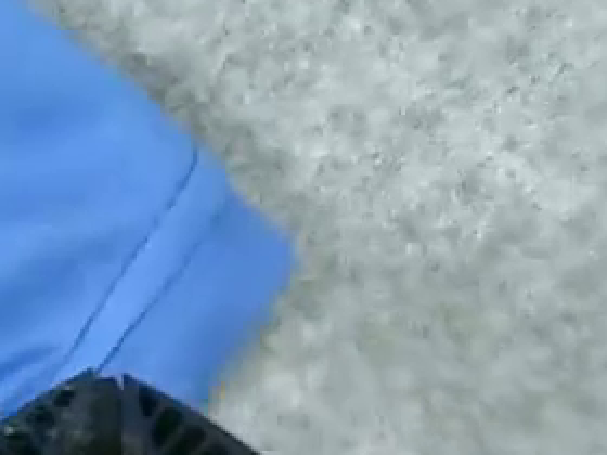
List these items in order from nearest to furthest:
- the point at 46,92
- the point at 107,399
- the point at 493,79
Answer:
the point at 107,399, the point at 46,92, the point at 493,79

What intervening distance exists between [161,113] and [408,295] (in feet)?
0.191

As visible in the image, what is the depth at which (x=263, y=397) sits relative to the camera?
0.184 metres

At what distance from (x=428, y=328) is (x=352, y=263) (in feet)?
0.066

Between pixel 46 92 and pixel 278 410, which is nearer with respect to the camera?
pixel 46 92

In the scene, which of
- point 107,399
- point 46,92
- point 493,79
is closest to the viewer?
point 107,399

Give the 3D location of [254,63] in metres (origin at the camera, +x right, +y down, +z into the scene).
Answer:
(-0.008, -0.027, 0.165)

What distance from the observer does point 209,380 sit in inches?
6.85

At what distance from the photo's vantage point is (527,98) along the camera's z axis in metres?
0.178

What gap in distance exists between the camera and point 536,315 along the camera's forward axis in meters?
0.191

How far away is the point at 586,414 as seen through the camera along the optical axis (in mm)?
201

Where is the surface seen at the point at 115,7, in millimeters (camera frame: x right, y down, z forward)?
(-30, -35, 157)

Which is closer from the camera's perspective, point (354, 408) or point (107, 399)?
point (107, 399)

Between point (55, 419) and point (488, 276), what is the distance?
0.094 meters

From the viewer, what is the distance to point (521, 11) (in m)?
0.173

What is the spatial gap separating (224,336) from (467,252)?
0.047m

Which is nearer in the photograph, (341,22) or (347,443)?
(341,22)

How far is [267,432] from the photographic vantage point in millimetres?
186

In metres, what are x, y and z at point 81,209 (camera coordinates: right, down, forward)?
(-0.036, -0.003, 0.158)

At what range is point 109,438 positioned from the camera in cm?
12.3

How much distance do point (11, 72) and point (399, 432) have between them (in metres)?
0.099

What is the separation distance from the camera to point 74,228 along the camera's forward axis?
15.9 cm

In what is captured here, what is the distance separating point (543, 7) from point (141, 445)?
0.335ft
